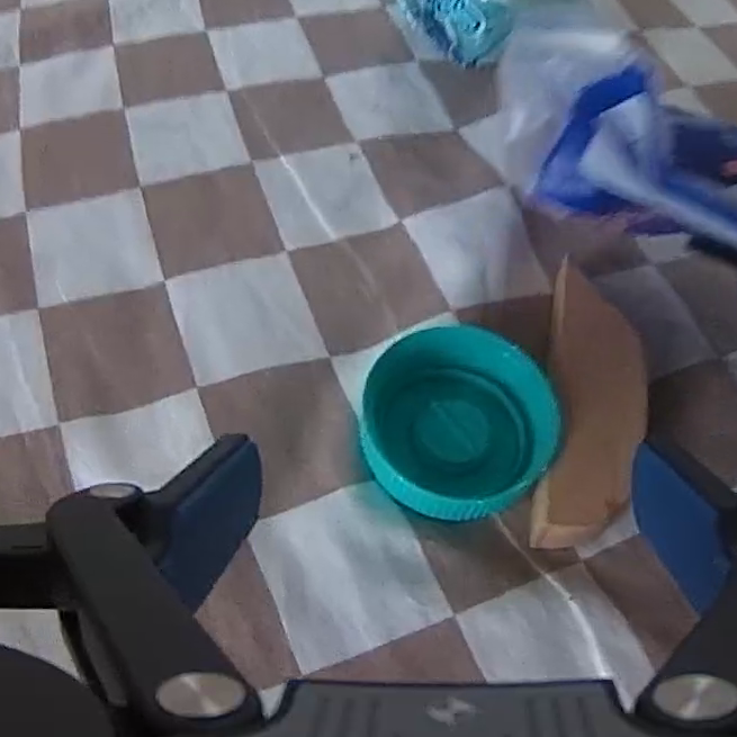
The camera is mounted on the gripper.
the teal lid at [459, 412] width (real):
4.9cm
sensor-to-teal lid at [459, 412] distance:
21.0cm
